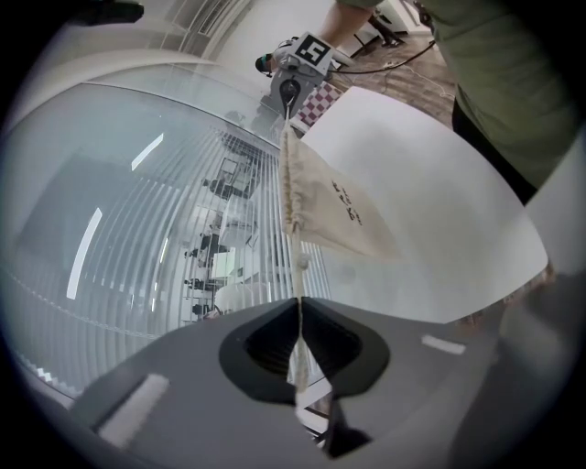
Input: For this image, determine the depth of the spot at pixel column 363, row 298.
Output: 13.0 in
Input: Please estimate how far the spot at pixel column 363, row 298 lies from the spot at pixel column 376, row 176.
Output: 15.1 in
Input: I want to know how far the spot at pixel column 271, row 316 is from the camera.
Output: 3.0 in
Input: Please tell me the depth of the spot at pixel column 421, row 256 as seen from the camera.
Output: 10.3 in
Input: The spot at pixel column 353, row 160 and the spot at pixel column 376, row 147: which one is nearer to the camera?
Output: the spot at pixel column 376, row 147
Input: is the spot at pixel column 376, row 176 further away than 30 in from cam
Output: no
